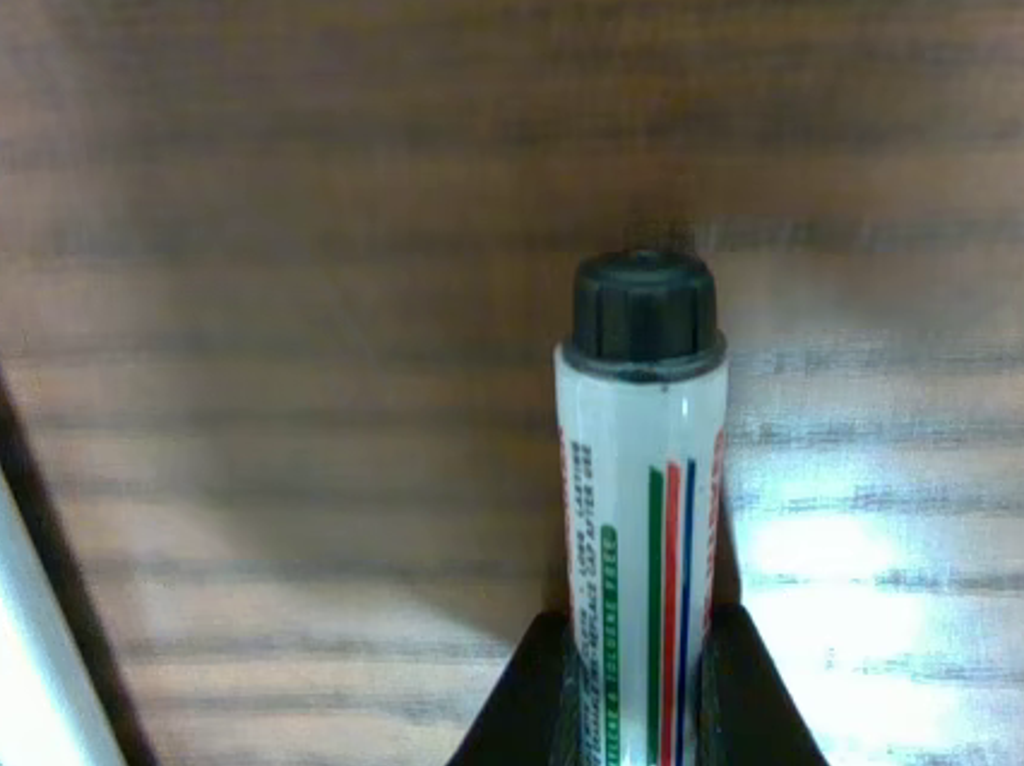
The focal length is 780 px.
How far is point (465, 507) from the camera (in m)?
0.090
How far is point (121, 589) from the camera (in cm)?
9.5
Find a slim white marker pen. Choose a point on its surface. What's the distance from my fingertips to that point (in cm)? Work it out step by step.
Where the fingertips would meet: pixel (616, 654), depth ≈ 9.5 cm
Slim white marker pen: pixel (643, 354), depth ≈ 6.8 cm
Ahead = object depth − fingertip depth = 6.8 − 9.5 = -2.7 cm
Right of the fingertips ≈ 0.3 cm
Down from the fingertips ≈ -3.6 cm
Distance = √(ahead² + right² + down²) = √((-2.7)² + 0.3² + (-3.6)²) = 4.5 cm
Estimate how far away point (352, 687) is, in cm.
10.1
